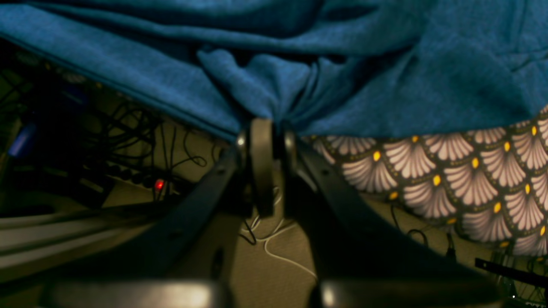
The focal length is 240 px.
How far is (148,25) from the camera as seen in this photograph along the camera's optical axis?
122 mm

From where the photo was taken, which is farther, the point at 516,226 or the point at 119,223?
the point at 119,223

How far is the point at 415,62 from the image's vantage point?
132 millimetres

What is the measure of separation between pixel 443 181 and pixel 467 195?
0.016m

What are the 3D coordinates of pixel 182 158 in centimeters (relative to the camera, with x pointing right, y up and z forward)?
(-32.4, -1.3, 82.0)

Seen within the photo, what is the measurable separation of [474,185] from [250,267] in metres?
0.845

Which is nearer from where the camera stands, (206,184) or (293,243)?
(206,184)

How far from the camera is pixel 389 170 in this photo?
0.140m

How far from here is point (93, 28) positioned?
0.409 ft

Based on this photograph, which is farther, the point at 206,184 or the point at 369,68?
the point at 369,68

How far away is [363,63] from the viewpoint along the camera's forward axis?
12.9 cm

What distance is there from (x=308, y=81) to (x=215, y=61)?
0.050 metres

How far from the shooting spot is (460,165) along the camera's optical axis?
0.142 m

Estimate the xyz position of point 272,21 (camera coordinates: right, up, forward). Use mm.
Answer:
(-1, 69, 121)

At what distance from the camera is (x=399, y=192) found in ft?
0.459

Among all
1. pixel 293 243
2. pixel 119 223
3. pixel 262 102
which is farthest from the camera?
pixel 293 243

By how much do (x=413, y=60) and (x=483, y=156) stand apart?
0.075 metres

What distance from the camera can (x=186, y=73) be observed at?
4.97 inches

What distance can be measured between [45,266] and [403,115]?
0.775ft

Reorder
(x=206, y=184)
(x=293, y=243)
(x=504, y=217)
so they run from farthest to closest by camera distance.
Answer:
1. (x=293, y=243)
2. (x=504, y=217)
3. (x=206, y=184)

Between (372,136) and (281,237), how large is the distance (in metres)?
0.808

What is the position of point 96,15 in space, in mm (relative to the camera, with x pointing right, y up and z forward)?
(-94, 73, 122)

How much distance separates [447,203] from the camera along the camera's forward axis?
0.138 meters
